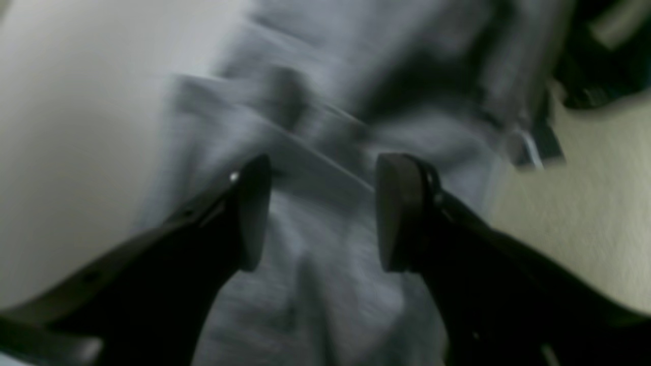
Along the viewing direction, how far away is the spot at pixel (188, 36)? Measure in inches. 7.6 inches
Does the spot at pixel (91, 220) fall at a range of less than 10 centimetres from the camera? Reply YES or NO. NO
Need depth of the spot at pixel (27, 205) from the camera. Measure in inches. 7.9 inches
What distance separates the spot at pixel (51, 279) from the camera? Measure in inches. 7.4 inches
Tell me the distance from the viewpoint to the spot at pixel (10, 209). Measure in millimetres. 203 millimetres
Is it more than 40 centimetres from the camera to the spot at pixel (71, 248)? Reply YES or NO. NO
